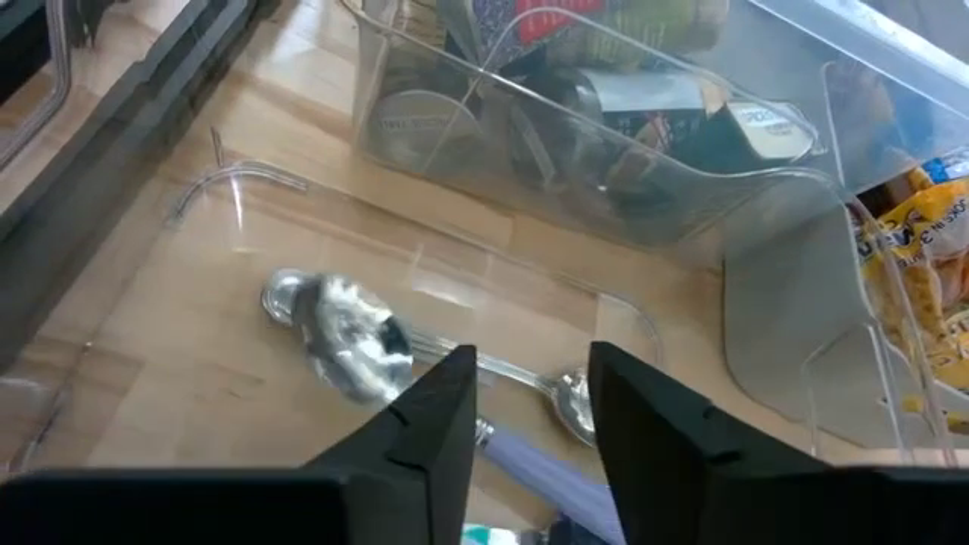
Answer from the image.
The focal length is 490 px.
Q1. For alignment with the pale blue handle, how much vertical motion in the tool frame does the gripper need?
A) up 7.9 centimeters
B) down 7.9 centimeters
A1. B

Q2. Does reaching the spoon located at (352, 330) mean moving the hand left or right?
A) left
B) right
A2. A

Q3. To grab the pale blue handle, do I steer left or right?
A) left
B) right
A3. B

Q4. How far forward until the jaws are level with the spoon located at (352, 330)?
A) 3.4 centimeters
B) 6.3 centimeters
A4. B

Q5. In the direction the fingers point, how far is the pale blue handle ahead of the jaws?
A) 5.2 centimeters
B) 3.3 centimeters
A5. A

